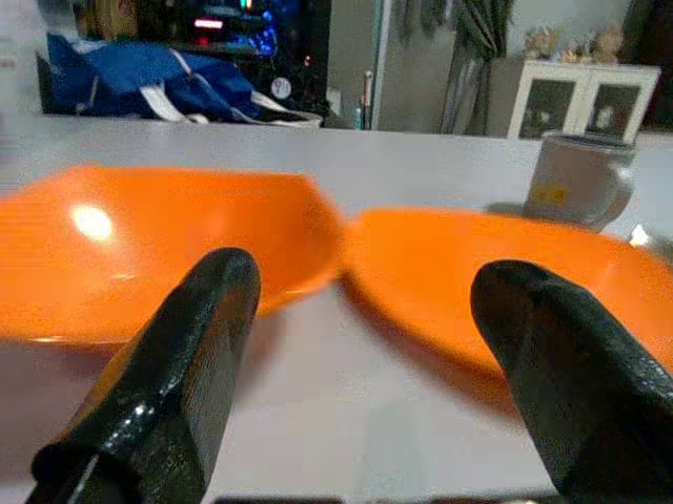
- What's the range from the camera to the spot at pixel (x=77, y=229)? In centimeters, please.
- That's 24.1 centimetres.
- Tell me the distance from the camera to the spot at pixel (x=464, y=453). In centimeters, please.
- Roughly 16.5 centimetres.
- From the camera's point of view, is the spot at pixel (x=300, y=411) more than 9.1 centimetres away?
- yes
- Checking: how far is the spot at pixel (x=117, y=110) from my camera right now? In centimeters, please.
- It's about 79.9 centimetres away.
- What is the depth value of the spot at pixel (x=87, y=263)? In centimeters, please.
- Estimated at 23.6 centimetres.
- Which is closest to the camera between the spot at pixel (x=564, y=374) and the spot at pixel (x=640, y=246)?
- The spot at pixel (x=564, y=374), by the look of it.
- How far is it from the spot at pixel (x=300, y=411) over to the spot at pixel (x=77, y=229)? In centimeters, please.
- Just about 16.6 centimetres.
